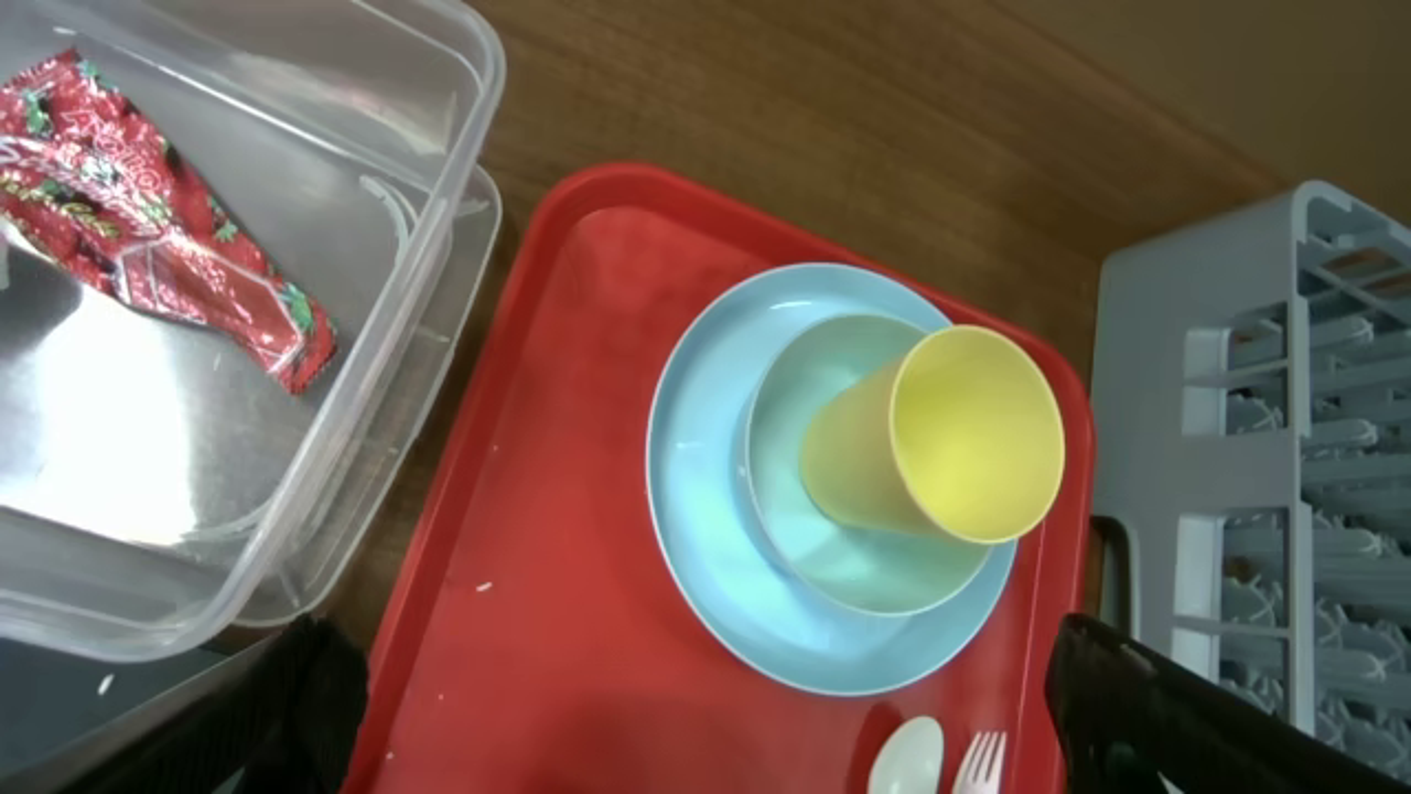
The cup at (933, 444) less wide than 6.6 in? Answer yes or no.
Yes.
